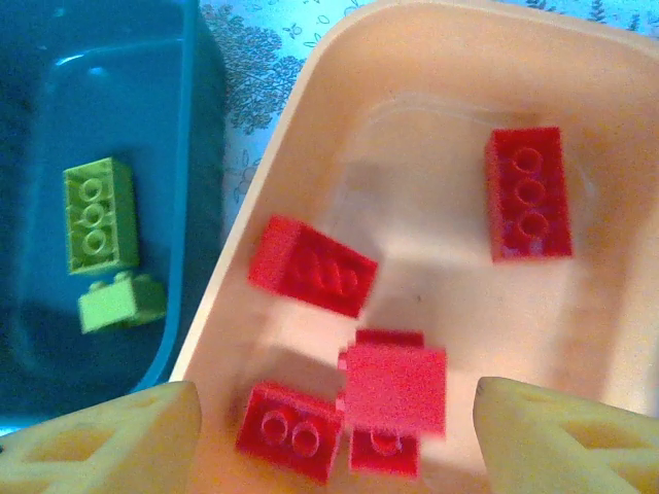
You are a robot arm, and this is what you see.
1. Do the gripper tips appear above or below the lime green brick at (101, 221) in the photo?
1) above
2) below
2
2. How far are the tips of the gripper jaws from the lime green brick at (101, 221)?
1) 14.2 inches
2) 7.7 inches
2
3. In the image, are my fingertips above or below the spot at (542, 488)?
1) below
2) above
2
